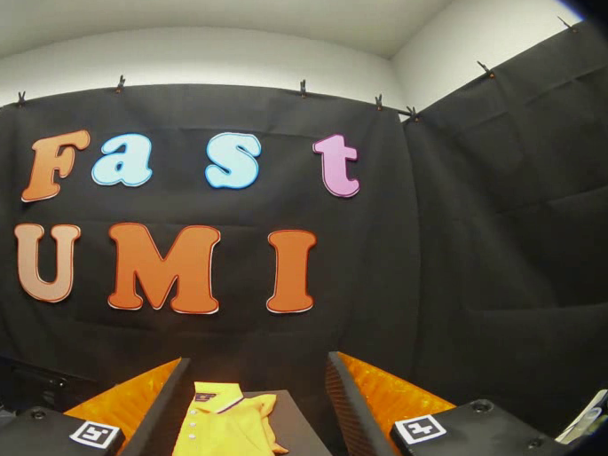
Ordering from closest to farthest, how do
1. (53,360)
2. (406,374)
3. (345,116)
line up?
(53,360) → (406,374) → (345,116)

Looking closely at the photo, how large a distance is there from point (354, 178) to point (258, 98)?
0.633m

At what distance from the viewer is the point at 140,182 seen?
97.8cm

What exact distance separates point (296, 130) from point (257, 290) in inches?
32.31

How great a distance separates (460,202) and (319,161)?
2.195 ft

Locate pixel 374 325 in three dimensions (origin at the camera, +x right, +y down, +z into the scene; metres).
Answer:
(0.322, 0.484, 1.173)

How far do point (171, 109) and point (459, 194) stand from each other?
4.441 feet

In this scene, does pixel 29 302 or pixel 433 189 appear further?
pixel 433 189

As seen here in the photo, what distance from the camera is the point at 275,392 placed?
65.1 cm

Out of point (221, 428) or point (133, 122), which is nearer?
point (221, 428)

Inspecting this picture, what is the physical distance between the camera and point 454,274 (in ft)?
3.668

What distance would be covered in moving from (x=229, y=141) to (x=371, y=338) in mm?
1155

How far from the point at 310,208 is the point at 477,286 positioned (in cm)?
80.7

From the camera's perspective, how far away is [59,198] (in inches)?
33.29

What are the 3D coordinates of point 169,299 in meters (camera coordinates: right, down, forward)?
(-0.482, 0.300, 0.931)

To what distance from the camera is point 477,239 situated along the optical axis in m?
1.035

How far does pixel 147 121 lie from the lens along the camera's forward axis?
103.3cm

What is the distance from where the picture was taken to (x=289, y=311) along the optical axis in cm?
107.0

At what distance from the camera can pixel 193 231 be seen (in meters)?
1.008

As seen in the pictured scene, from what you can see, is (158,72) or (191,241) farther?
(158,72)

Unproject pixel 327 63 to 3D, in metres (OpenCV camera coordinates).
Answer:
(0.217, -1.348, 1.722)

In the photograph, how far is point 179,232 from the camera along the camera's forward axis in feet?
3.255

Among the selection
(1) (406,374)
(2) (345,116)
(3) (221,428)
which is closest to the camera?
(3) (221,428)
